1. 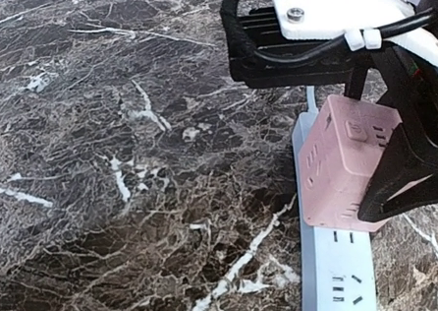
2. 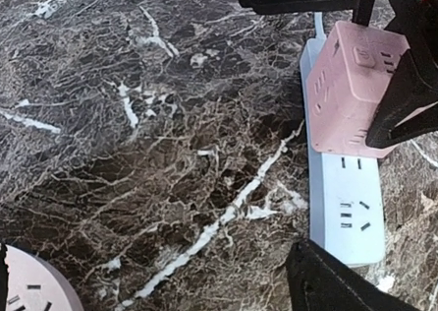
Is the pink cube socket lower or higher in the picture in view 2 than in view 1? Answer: Higher.
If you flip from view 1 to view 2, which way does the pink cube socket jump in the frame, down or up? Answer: Up.
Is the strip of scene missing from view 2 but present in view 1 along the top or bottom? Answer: Top.
